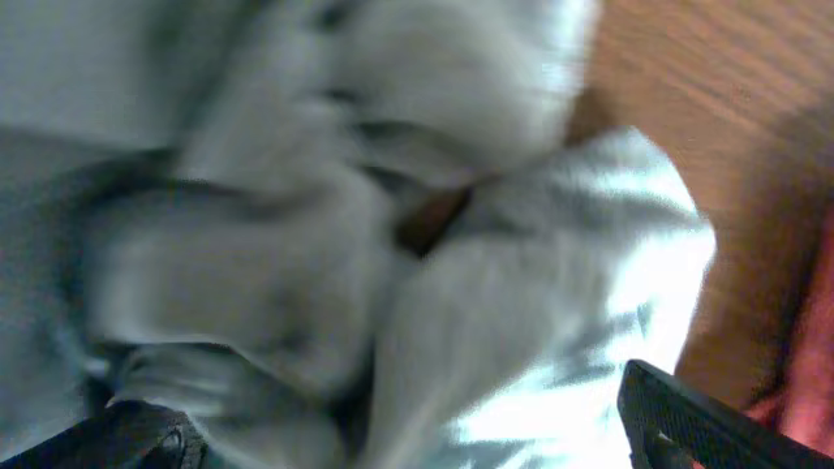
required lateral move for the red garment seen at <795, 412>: right
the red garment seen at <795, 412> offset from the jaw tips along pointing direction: 2.5 cm
